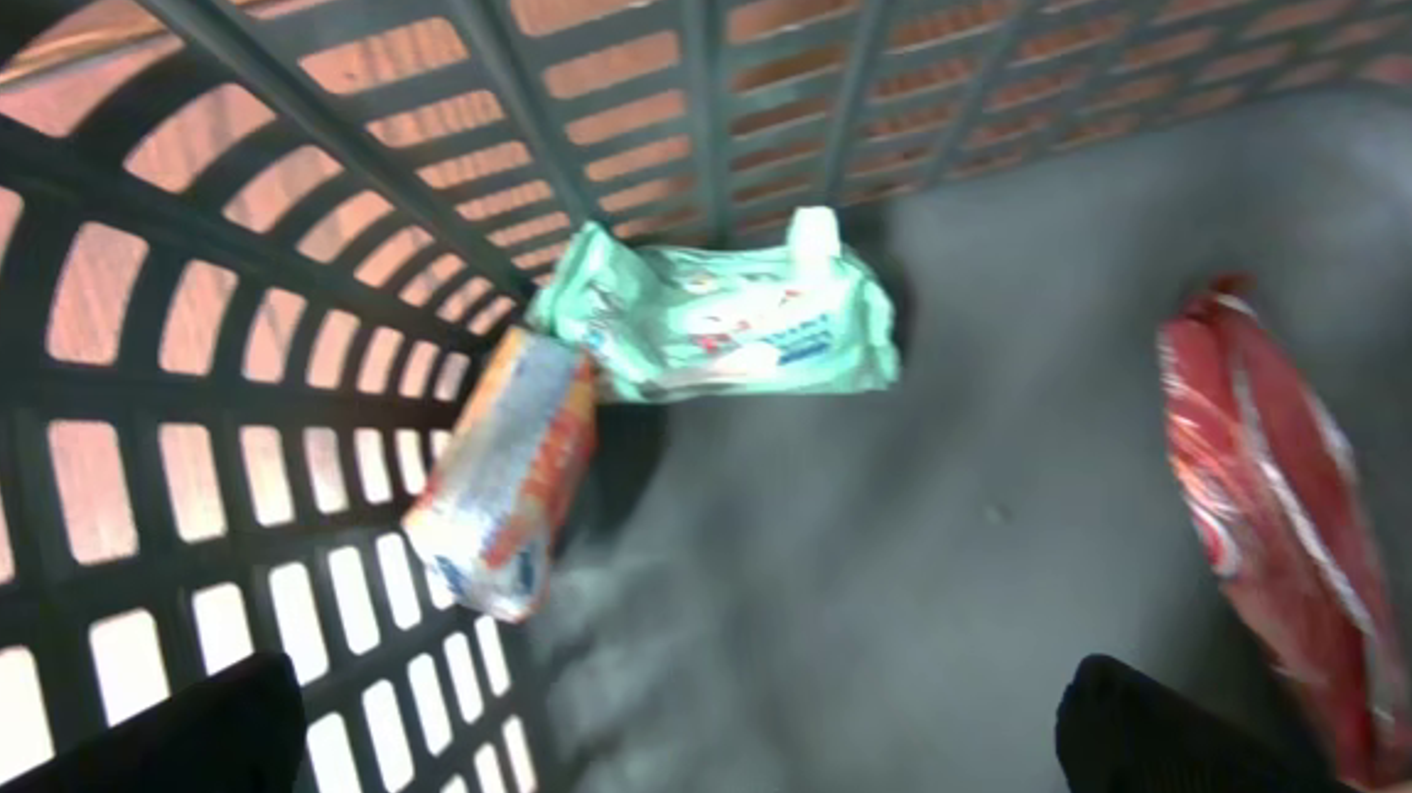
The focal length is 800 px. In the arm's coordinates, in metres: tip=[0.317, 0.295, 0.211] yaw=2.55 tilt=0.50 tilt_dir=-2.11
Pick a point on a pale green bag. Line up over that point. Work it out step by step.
Pale green bag: at (698, 322)
Where the gripper would land: (686, 535)
Gap right in the picture ≈ 0.003 m
Gap up in the picture ≈ 0.071 m
Picture right, in the arm's axes = (cos(yaw), sin(yaw)) = (cos(2.55), sin(2.55)) = (-0.830, 0.558)
Picture up, in the arm's axes = (-sin(yaw), cos(yaw)) = (-0.558, -0.830)
Move = gap right × picture right + gap up × picture up = 0.003 × (-0.830, 0.558) + 0.071 × (-0.558, -0.830) = (-0.042, -0.057) m
Target = tip + move = (0.317, 0.295) + (-0.042, -0.057) = (0.275, 0.238) m
Length of the move = √((-0.042)² + (-0.057)²) = 0.071 m
Lined up already (within 0.02 m)? 0.071 ≥ 0.02, so no
